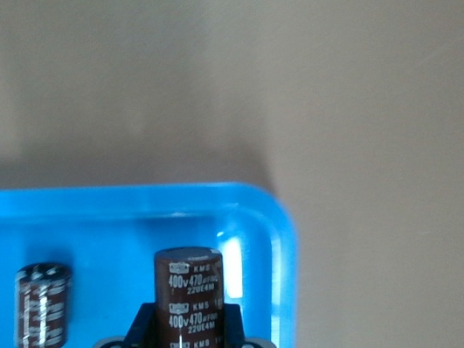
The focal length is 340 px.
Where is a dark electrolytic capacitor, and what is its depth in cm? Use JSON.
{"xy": [189, 277], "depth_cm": 13.6}
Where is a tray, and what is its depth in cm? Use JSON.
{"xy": [106, 232], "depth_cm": 20.7}
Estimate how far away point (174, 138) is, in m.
0.197
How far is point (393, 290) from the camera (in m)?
0.223
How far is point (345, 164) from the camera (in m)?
0.203
